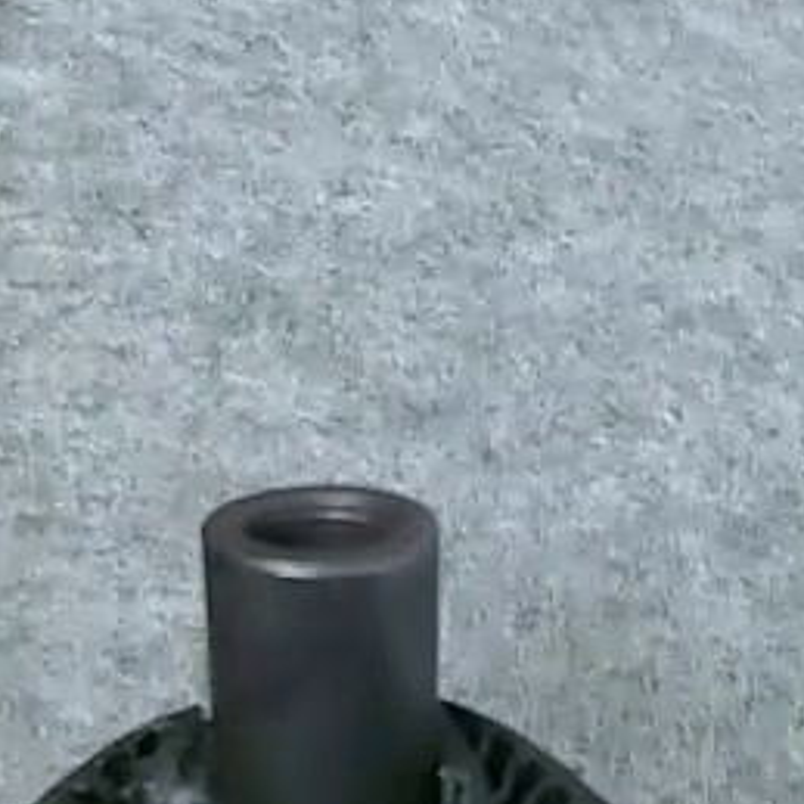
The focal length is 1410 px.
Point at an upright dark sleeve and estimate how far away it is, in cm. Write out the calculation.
Pixel: (327, 718)
Opposite edges: (208, 725), (438, 721)
Span in pixels = √((438 - 208)² + (725 - 721)²) = 230 px
Real span ≈ 1.9 cm
Depth = focal length × real span / span in pixels = 1410 × 1.9 / 230 = 11.6 cm
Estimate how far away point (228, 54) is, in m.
0.236
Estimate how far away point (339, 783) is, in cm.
11.6
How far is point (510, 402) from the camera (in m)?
0.219
